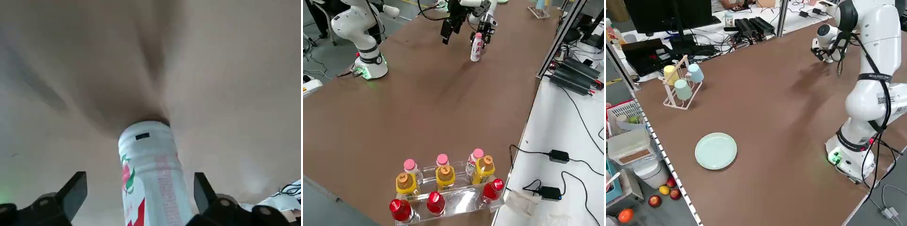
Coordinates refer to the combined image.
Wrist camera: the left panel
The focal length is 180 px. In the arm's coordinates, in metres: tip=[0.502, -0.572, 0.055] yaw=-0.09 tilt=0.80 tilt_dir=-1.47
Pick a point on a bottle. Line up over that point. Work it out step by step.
Bottle: at (153, 178)
Going straight down, the gripper lands at: (134, 127)
Error right in the image ≈ 0.009 m
Error up in the image ≈ -0.004 m
Image right, in the arm's axes = (cos(yaw), sin(yaw)) = (cos(-0.09), sin(-0.09)) = (0.996, -0.090)
Image up, in the arm's axes = (-sin(yaw), cos(yaw)) = (0.090, 0.996)
Move = error right × image right + error up × image up = 0.009 × (0.996, -0.090) + (-0.004) × (0.090, 0.996) = (0.009, -0.005) m
Target = tip + move = (0.502, -0.572) + (0.009, -0.005) = (0.511, -0.577) m
Distance to move = √(0.009² + (-0.005)²) = 0.010 m
Already lined up (within 0.02 m)? 0.010 < 0.02, so yes
